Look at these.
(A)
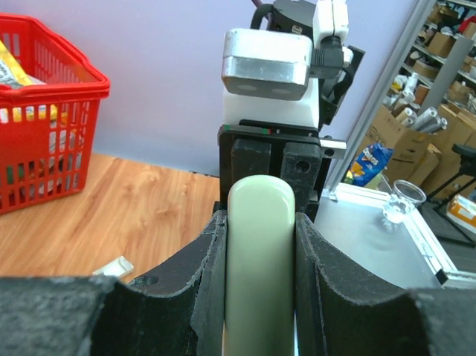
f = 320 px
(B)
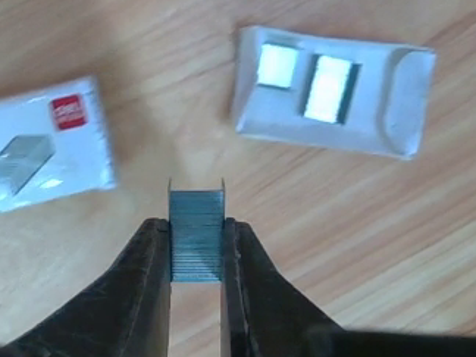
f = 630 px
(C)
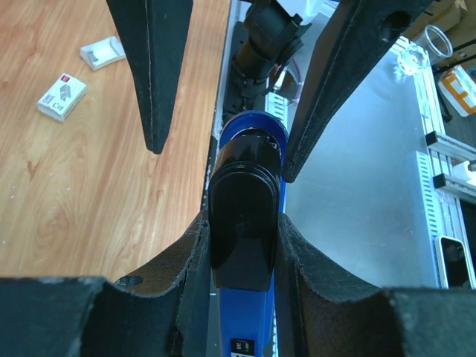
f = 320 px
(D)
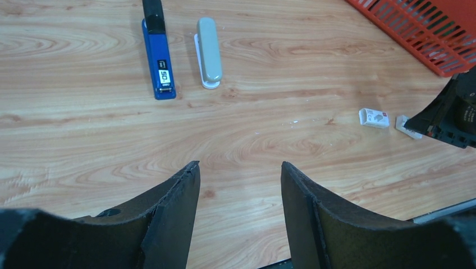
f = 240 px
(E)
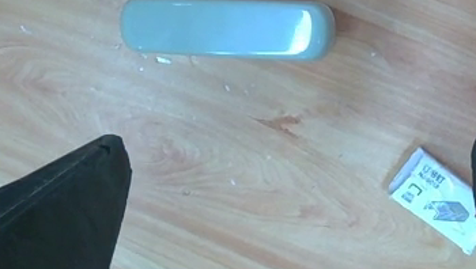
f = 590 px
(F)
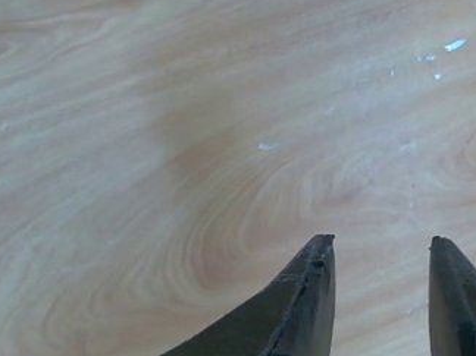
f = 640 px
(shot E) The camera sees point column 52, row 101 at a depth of 34.2 centimetres.
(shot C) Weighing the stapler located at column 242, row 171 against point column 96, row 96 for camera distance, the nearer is the stapler located at column 242, row 171.
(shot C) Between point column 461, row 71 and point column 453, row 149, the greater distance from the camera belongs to point column 461, row 71.
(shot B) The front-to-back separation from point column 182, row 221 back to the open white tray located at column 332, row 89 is 2.7 centimetres.
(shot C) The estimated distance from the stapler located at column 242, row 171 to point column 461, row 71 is 319.8 centimetres.
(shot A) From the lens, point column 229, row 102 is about 19.2 centimetres away.
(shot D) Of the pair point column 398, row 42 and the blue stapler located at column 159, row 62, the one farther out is point column 398, row 42.
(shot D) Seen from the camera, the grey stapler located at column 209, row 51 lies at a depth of 37.4 centimetres.
